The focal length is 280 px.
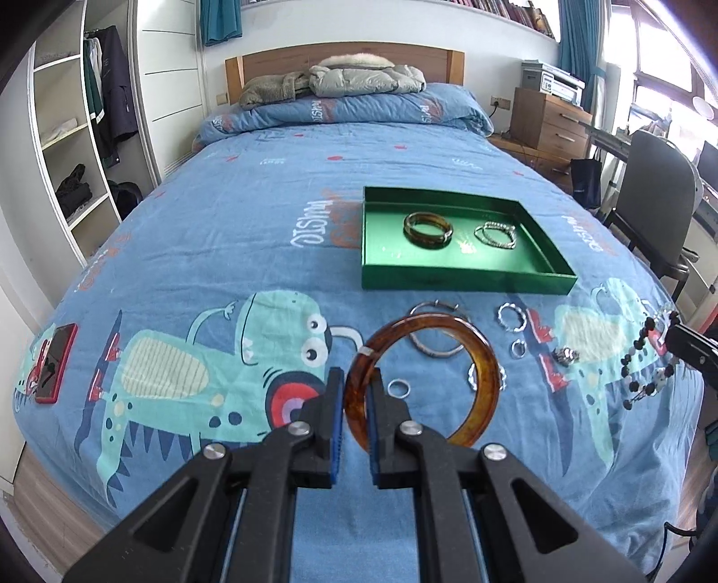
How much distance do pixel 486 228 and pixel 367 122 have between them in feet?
3.569

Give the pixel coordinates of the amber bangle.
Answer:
(483, 372)

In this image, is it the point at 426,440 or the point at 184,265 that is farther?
the point at 184,265

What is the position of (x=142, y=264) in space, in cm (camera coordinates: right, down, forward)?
(-38.6, -6.8, 38.7)

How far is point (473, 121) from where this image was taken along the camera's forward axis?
1.166 m

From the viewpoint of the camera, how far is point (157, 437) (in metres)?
0.199

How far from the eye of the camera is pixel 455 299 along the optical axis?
0.308 metres

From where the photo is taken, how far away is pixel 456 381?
9.57 inches

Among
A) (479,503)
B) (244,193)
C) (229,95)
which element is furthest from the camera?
(229,95)

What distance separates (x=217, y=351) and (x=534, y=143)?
81.24 inches

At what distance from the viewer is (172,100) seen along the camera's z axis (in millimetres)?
1018

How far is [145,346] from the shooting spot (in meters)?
0.272

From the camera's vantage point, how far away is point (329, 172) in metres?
0.597

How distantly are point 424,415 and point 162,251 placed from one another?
490mm

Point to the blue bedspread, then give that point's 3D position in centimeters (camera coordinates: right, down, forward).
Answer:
(251, 233), at (-16.6, -11.0, 41.2)

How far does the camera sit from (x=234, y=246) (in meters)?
0.390

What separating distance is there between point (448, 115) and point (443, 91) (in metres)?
0.203

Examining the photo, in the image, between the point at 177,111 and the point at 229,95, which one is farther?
the point at 229,95

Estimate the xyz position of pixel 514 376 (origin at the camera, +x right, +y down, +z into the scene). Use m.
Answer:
(0.161, 0.075, 0.239)
